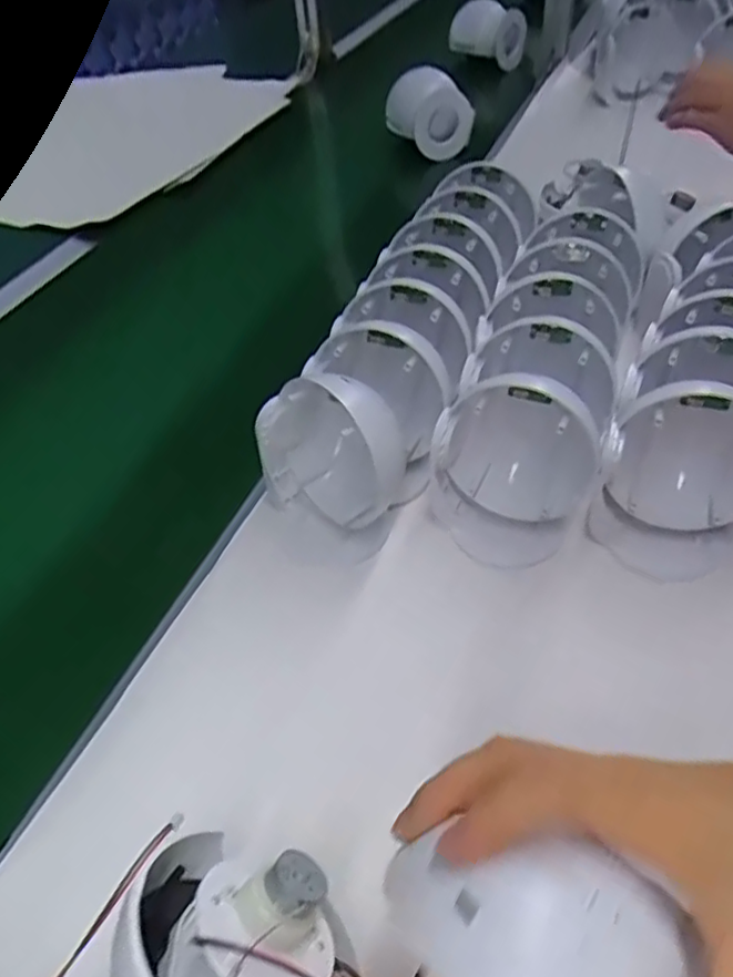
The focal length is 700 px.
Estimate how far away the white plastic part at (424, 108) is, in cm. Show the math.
Edges: (393, 84), (468, 143)
Physical size: about 13.4 cm
Size in pixels = sqrt((468 - 393)^2 + (143 - 84)^2) = 95 px
Depth = focal length * physical size / size in pixels = 700 * 13.4 / 95 = 98.7 cm
